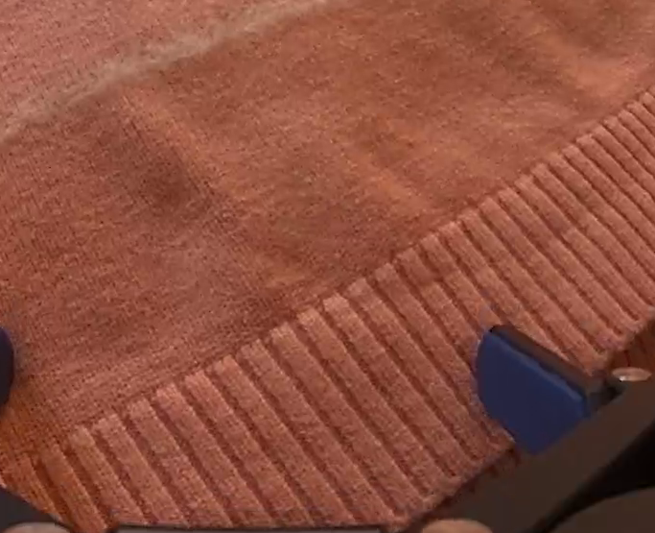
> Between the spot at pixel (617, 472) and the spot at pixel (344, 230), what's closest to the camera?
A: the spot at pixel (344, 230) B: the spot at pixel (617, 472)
B: the spot at pixel (617, 472)
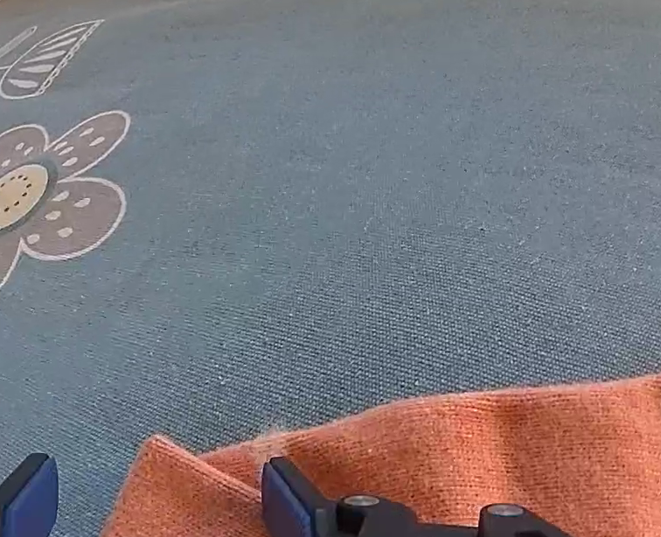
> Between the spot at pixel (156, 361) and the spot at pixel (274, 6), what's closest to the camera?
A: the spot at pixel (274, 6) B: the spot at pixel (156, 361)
B: the spot at pixel (156, 361)
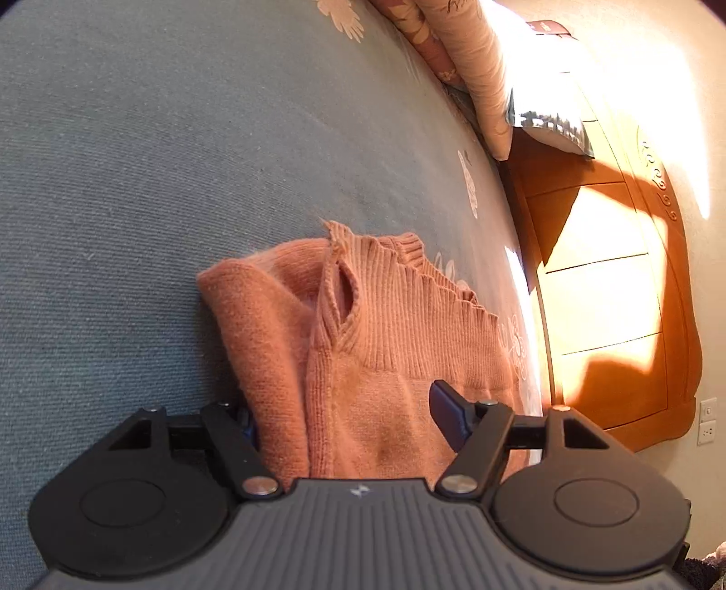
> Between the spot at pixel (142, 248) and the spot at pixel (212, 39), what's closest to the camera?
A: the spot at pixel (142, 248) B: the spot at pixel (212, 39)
A: the spot at pixel (142, 248)
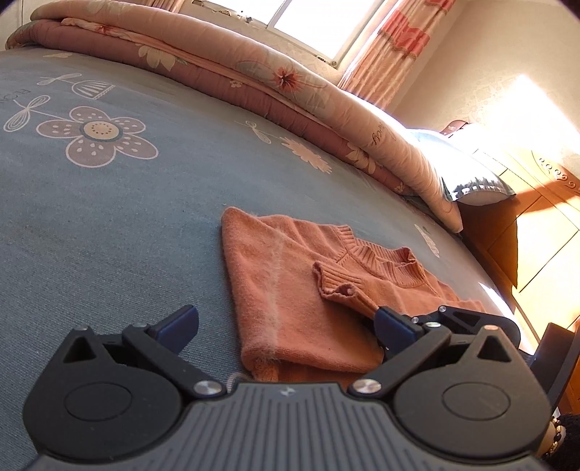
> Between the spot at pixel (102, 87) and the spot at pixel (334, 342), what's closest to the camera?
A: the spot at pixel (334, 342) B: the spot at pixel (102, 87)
A: the spot at pixel (334, 342)
